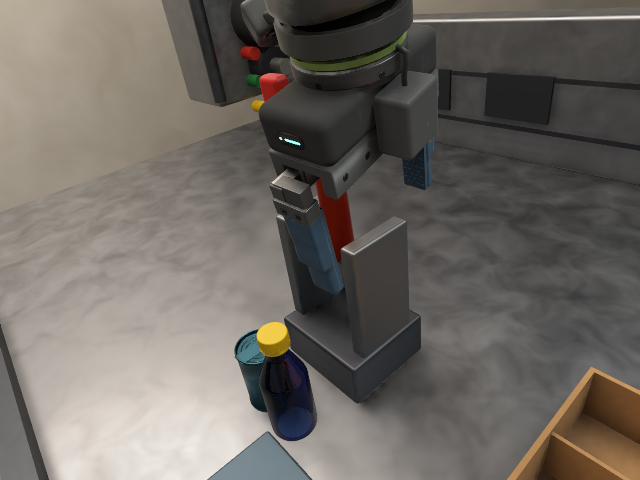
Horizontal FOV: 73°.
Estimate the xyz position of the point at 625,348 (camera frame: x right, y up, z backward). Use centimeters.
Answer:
(30.8, -10.9, -43.5)

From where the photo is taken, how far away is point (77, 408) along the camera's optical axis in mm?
462

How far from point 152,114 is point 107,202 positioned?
6.911ft

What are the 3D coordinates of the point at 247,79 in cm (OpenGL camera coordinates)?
(-25.2, 55.9, -150.3)

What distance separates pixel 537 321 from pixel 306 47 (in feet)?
1.363

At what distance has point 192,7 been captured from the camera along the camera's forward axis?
1.315 metres

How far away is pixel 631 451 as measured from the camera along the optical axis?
13.68 inches

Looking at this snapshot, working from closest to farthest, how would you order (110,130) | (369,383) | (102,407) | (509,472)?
(509,472) < (369,383) < (102,407) < (110,130)

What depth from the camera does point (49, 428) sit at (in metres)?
0.445

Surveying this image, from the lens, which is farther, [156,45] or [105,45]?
[156,45]

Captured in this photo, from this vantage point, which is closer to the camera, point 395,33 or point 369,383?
point 395,33

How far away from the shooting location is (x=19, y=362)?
535 mm

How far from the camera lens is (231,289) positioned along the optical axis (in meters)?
0.605

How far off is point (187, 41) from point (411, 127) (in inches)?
57.60

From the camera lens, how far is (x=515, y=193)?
72.8 centimetres

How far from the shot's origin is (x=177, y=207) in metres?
0.856

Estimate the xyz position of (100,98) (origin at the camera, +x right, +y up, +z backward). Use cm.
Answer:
(-130.6, 84.2, -256.9)

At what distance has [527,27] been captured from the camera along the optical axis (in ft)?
2.343

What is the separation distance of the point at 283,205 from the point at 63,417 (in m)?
0.387

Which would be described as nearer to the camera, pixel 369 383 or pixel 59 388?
pixel 369 383

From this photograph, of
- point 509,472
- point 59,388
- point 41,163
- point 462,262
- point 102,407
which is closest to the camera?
point 509,472

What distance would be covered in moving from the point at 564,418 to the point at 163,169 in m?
0.964

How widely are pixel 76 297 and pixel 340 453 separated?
0.468 meters
